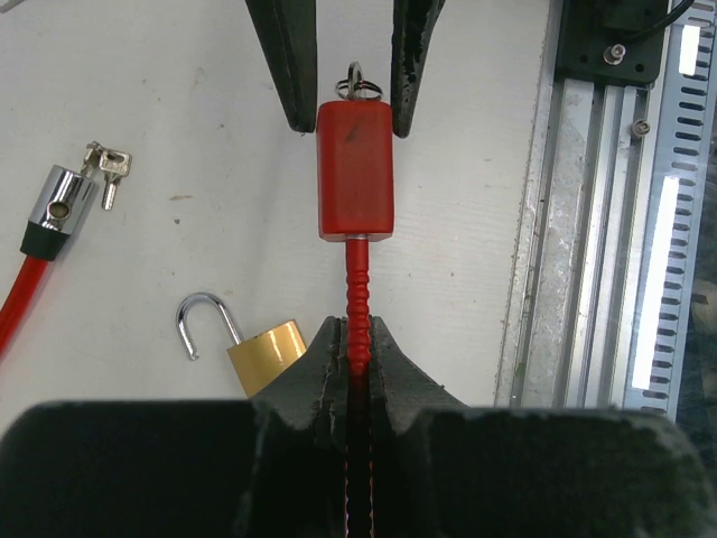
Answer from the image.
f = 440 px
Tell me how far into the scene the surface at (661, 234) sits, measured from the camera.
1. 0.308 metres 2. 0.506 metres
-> 1. 0.308 metres
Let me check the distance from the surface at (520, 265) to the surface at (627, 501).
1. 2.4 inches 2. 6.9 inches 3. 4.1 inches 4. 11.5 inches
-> 4. 11.5 inches
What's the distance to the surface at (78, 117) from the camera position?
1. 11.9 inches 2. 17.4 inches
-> 1. 11.9 inches
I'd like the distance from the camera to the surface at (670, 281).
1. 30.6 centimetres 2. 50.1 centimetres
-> 1. 30.6 centimetres
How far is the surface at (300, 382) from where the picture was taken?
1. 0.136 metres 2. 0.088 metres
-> 2. 0.088 metres
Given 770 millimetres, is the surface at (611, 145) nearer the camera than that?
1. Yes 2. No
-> 1. Yes
